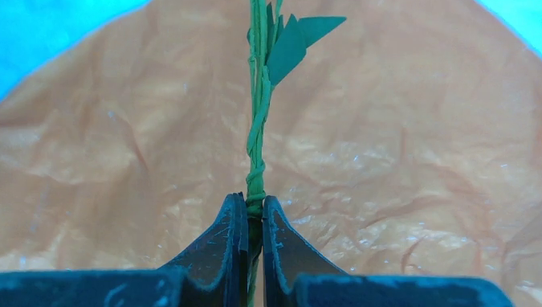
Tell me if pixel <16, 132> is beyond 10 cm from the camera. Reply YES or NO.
YES

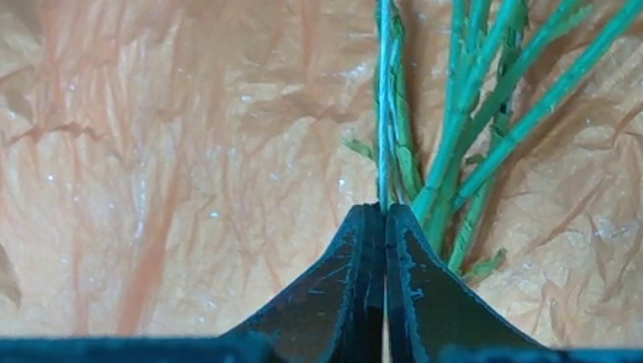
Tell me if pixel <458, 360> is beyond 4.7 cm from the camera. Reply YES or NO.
NO

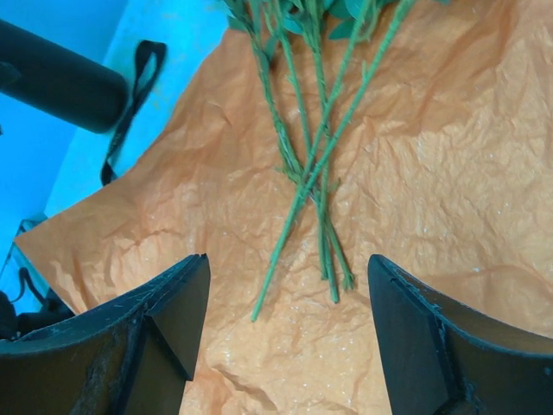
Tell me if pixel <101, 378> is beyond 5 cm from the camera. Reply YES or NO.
YES

